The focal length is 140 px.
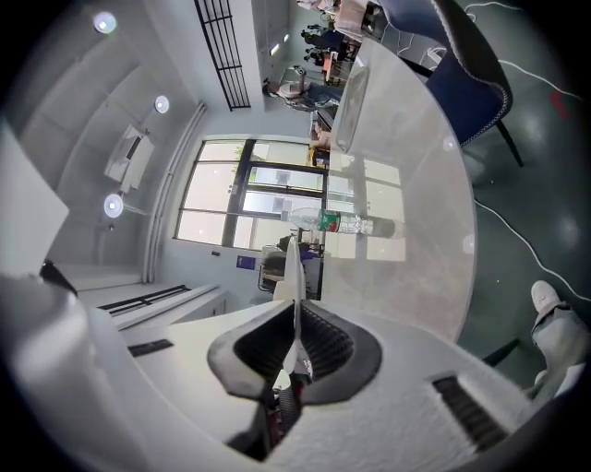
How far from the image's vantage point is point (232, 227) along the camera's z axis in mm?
3705

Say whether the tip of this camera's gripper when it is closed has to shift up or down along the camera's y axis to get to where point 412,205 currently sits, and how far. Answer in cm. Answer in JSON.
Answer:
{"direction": "up", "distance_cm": 10.1}

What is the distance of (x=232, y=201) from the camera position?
380.9 centimetres

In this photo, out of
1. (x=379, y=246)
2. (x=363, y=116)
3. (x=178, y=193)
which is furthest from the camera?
(x=178, y=193)

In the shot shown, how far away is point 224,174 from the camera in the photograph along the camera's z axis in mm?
3942

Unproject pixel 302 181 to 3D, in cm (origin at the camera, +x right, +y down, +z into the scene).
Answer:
(16.1, -155.2, 406.0)

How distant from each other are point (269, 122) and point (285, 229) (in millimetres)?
3591

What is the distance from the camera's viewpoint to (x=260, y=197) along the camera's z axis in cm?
395.3

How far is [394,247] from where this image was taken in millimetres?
243

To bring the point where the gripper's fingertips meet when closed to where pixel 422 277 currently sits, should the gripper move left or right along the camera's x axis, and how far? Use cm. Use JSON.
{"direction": "right", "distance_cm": 19.7}

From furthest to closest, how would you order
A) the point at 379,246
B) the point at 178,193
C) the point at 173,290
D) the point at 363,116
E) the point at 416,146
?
1. the point at 178,193
2. the point at 173,290
3. the point at 363,116
4. the point at 379,246
5. the point at 416,146

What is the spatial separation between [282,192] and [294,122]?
246.1 cm

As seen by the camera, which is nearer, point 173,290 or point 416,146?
point 416,146

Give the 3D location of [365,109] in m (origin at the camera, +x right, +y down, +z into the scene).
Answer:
(0.234, -0.426, 0.358)

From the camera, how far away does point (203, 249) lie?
3.291m

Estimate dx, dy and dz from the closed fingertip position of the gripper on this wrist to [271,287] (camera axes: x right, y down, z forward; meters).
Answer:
(-0.568, 1.156, 2.830)

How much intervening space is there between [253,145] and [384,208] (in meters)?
4.998

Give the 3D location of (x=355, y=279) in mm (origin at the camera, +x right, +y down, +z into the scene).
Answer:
(177, 143, 390)

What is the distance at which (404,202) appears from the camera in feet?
0.726

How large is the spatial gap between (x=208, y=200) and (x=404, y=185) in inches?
185.59

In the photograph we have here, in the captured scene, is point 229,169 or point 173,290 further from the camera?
point 229,169

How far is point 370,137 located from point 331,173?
45.3 cm

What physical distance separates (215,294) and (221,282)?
0.506m

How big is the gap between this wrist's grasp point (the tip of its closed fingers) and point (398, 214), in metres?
0.260

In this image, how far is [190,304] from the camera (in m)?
1.969

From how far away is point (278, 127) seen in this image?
3.827 metres

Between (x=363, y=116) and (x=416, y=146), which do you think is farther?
(x=363, y=116)
